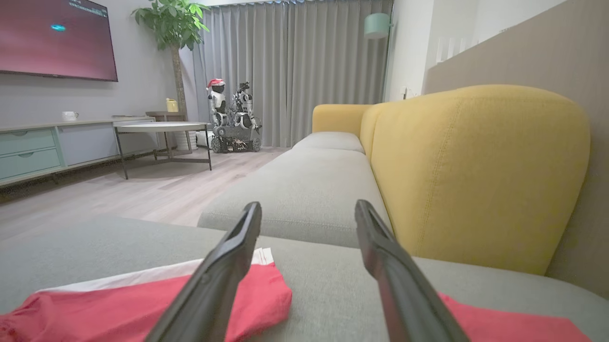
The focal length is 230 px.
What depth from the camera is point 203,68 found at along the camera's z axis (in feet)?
12.172

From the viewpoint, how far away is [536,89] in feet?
1.433

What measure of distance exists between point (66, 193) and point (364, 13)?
3.842m

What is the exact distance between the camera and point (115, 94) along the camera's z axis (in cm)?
249.1

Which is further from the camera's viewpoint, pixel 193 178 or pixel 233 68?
pixel 233 68

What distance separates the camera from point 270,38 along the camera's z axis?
11.234 feet

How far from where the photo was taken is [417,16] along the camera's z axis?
5.994ft

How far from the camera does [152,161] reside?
105.50 inches

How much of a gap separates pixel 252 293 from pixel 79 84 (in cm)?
298.7

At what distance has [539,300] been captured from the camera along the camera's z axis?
323 millimetres

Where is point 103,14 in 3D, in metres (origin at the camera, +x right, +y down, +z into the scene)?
(-1.975, -1.724, 2.160)

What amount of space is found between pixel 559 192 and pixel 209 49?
4352 millimetres

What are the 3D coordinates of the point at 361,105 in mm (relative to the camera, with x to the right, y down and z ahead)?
(663, -1000, 2769)

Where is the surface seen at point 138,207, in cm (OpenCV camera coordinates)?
(-105.7, 11.2, 146.6)

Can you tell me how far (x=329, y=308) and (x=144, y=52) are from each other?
12.175ft

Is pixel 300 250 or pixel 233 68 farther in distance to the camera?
pixel 233 68

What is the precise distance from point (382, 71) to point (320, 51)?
0.927 m

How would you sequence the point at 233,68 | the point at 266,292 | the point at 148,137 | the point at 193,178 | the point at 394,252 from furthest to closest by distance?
the point at 233,68, the point at 148,137, the point at 193,178, the point at 266,292, the point at 394,252

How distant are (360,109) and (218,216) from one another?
2.399 meters

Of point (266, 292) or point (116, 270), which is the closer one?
point (266, 292)

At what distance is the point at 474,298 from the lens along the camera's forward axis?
0.316 meters

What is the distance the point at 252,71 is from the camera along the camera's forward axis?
360.5 cm

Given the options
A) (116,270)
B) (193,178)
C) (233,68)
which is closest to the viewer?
(116,270)
